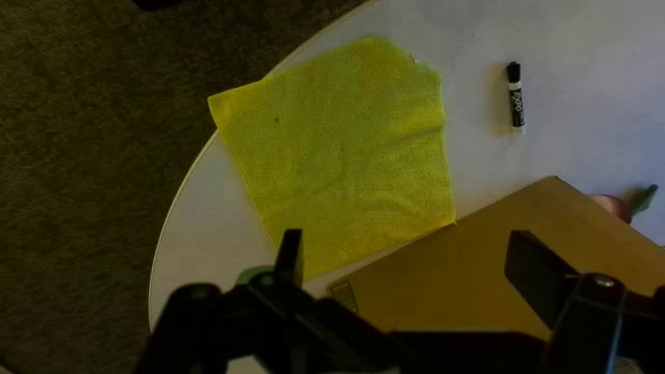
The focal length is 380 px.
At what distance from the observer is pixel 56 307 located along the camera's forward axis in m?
1.666

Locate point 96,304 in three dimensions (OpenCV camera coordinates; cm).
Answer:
(-105.9, 51.6, 169.8)

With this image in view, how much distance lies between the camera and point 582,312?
0.093 metres

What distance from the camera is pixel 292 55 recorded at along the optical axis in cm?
51.2

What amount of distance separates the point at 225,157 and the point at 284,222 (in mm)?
149

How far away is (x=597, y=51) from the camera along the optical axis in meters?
0.581

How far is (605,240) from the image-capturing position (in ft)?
1.792

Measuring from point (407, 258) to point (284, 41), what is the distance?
0.888m

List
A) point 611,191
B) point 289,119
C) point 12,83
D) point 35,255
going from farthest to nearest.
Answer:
1. point 35,255
2. point 12,83
3. point 611,191
4. point 289,119

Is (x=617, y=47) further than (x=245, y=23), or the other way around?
(x=245, y=23)

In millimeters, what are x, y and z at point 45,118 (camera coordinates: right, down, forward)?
(-955, -232, 1260)

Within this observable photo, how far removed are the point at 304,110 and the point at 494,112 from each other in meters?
0.304

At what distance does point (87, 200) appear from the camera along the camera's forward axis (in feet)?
4.700

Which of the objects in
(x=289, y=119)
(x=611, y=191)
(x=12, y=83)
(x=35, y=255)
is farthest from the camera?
(x=35, y=255)

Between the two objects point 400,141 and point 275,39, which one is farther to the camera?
point 275,39

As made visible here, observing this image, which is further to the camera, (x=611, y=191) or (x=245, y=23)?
(x=245, y=23)

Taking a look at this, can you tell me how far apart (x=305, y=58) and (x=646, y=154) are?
0.664m

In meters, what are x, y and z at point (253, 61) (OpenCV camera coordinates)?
(-0.273, -0.428, 1.275)

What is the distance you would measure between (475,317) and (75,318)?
1.841 meters

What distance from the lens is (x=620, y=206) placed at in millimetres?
776

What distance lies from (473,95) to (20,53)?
4.330 ft

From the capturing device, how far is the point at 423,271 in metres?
0.656

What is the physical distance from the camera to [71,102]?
1.247m
